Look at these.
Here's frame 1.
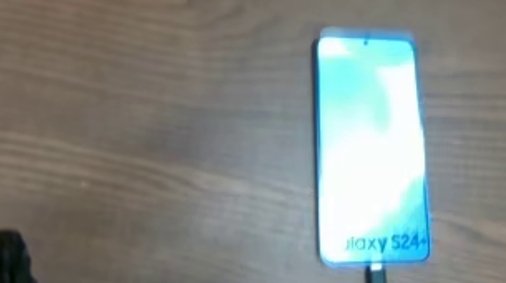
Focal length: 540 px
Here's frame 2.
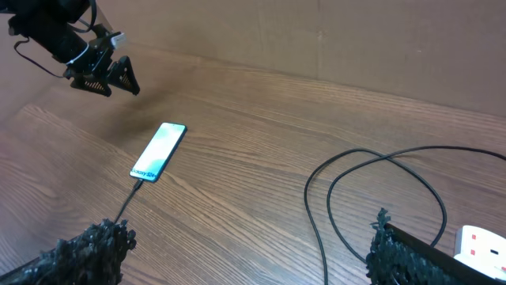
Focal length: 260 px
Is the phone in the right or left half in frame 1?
right

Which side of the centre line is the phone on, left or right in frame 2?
left

